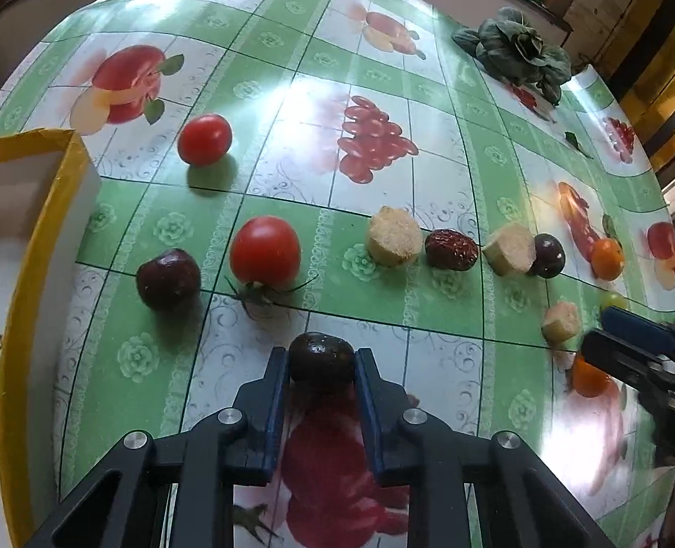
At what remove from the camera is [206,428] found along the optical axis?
0.070m

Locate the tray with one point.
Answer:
(19, 359)

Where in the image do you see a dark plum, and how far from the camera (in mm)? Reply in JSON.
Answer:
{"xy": [322, 362], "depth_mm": 111}

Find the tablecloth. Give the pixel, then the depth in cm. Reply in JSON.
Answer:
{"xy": [429, 109], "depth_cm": 23.3}

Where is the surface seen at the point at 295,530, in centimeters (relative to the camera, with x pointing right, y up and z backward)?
(-1.6, -11.0, -10.1)

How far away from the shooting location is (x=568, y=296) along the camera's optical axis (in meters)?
0.185

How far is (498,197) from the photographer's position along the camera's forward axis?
0.670 ft

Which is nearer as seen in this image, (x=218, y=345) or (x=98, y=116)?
(x=218, y=345)

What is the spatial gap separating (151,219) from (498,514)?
19.0 cm

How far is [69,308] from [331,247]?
14.4 centimetres

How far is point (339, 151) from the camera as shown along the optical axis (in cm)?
18.8

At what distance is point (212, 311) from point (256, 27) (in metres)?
0.246

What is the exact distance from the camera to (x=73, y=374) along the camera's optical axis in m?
0.106

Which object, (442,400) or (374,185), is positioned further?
(374,185)

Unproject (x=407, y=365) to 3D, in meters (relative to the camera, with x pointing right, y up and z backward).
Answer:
(0.034, -0.043, -0.143)

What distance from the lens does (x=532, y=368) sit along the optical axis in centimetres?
15.6

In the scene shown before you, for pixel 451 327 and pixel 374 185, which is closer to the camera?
pixel 451 327

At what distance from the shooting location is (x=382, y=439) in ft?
0.241

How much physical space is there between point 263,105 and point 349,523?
0.253m

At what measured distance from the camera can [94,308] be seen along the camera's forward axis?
0.399 ft
